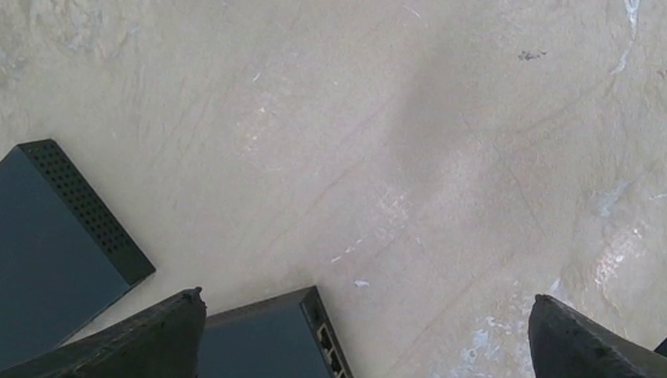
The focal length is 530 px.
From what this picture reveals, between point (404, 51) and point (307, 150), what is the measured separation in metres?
0.072

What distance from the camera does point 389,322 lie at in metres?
0.295

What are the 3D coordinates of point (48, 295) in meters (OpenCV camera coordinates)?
(-0.168, 0.064, 0.334)

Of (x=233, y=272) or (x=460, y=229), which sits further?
(x=233, y=272)

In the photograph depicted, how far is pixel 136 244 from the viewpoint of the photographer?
1.103 ft

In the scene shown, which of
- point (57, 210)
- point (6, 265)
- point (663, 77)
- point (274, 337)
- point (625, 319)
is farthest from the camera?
point (6, 265)

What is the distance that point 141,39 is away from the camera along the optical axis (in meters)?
0.305

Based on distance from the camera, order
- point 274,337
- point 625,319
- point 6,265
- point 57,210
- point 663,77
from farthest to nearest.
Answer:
point 6,265 > point 57,210 > point 274,337 > point 625,319 > point 663,77

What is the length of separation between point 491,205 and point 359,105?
0.276 ft

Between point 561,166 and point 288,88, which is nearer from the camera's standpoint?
point 561,166

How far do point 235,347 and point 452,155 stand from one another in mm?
160

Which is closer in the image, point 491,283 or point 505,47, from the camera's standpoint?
point 505,47

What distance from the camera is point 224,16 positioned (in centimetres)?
28.7

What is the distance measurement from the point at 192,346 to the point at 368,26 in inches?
7.13

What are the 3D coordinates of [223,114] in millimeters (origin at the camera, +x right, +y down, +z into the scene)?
(-59, -40, 299)

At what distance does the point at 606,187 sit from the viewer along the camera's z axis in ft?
0.799

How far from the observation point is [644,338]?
0.252 meters

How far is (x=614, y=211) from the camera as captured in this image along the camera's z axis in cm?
24.5

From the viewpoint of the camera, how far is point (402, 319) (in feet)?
0.959

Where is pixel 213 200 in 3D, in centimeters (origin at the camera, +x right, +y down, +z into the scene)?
(-6.7, 0.7, 31.3)

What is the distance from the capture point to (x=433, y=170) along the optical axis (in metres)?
0.269

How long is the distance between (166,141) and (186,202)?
3.6cm

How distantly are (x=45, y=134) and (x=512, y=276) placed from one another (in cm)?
28.5
